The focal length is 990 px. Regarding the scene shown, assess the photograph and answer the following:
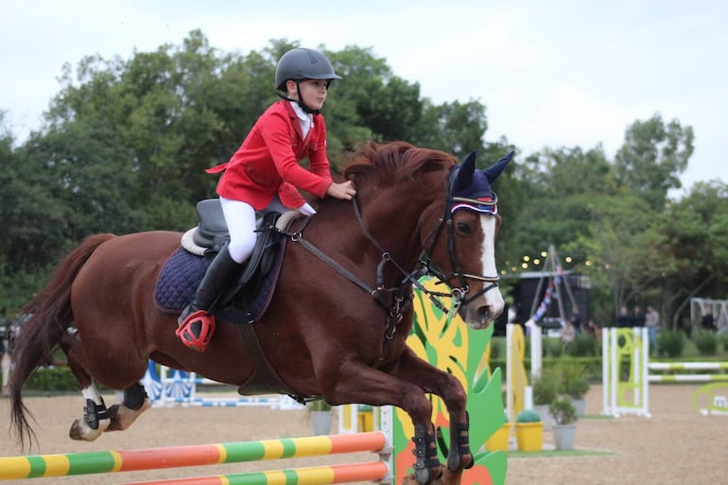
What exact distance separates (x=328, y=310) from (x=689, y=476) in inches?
284

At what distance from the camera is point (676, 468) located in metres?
11.7

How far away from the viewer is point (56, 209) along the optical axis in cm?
2528

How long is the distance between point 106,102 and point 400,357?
3005 cm

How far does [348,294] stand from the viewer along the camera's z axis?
534cm

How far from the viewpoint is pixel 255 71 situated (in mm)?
34250

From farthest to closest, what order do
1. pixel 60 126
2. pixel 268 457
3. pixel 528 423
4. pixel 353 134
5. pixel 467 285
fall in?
pixel 353 134, pixel 60 126, pixel 528 423, pixel 268 457, pixel 467 285

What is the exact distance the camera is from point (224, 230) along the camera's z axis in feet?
19.7

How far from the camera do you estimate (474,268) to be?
5.06 metres

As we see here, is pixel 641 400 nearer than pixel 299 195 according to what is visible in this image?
No

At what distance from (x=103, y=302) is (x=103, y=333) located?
206 mm

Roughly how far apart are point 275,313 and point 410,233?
0.89 meters

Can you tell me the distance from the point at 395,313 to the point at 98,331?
2090 millimetres

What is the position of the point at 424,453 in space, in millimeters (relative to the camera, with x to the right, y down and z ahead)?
(310, 1071, 5012)

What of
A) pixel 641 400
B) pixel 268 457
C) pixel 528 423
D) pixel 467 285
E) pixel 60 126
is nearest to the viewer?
pixel 467 285

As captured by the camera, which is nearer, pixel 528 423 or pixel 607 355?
pixel 528 423

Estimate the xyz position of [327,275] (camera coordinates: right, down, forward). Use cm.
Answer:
(-20, 18, 543)

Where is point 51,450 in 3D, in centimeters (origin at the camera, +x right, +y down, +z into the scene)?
(-395, 263, 1247)

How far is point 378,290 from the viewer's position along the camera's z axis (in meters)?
5.32

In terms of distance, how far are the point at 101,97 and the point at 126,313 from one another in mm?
29274

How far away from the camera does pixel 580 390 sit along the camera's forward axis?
56.2 feet

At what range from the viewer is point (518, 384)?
1406 centimetres

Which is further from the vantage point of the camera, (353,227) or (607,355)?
(607,355)
